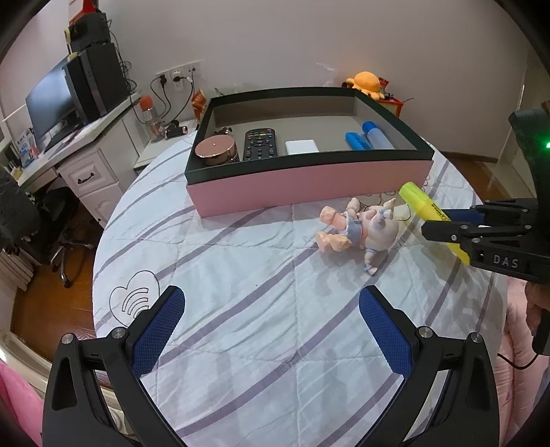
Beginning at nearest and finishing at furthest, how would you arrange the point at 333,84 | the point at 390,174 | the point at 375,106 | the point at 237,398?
1. the point at 237,398
2. the point at 390,174
3. the point at 375,106
4. the point at 333,84

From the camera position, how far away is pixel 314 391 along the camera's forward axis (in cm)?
11.1

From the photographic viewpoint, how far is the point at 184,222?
8.47 inches

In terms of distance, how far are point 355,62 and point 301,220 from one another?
122.0 centimetres

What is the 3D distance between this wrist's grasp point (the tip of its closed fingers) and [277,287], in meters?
0.04

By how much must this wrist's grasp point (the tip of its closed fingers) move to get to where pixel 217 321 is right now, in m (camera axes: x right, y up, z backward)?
(-0.041, -0.039, -0.018)

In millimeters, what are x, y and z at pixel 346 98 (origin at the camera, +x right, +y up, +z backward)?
(148, 248, -336)

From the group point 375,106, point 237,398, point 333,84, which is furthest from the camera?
point 333,84

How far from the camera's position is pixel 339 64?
87.7 cm

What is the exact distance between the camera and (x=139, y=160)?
86.8 centimetres

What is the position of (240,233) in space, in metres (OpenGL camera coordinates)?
(-0.028, -0.007, -0.202)

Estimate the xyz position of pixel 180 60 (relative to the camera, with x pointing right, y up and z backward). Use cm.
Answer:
(-46.7, 86.4, -77.9)

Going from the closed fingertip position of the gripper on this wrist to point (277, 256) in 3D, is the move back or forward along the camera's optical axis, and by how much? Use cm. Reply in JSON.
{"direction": "forward", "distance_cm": 5.3}

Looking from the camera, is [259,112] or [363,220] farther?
[259,112]

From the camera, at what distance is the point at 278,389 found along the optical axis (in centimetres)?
11.4

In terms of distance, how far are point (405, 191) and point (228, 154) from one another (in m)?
0.18

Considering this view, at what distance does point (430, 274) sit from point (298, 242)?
0.14 m

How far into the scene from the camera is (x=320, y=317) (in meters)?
0.15

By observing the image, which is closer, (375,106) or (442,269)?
(442,269)

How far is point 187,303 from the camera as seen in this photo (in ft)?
0.52

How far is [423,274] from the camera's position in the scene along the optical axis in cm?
15.5

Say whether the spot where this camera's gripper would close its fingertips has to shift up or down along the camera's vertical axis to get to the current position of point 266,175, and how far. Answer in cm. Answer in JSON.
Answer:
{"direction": "up", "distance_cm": 8.2}

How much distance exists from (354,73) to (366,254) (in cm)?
124.5

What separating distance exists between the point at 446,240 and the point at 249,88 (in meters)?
1.16

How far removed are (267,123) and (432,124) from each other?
66.11 inches

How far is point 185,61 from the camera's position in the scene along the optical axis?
0.79 metres

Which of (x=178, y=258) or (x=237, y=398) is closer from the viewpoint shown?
(x=237, y=398)
